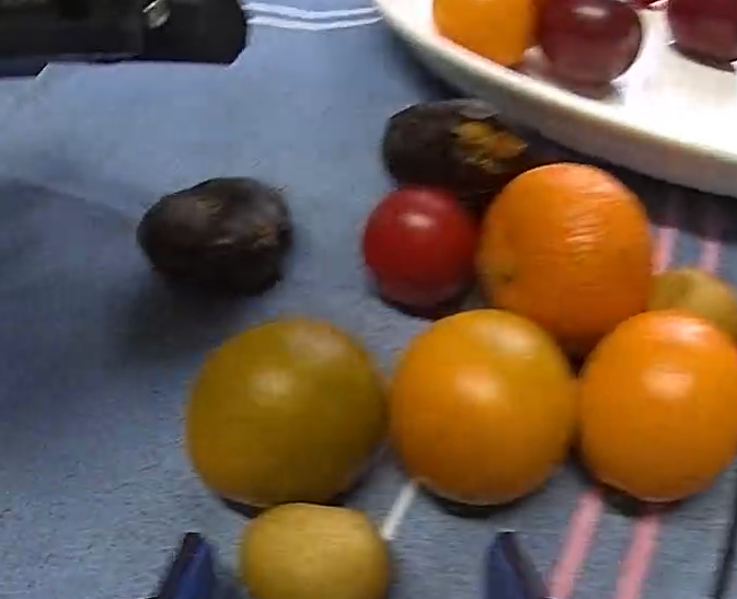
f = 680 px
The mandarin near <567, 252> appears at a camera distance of 14 cm.
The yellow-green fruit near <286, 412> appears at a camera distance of 12 cm.
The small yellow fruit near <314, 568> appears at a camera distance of 11 cm.
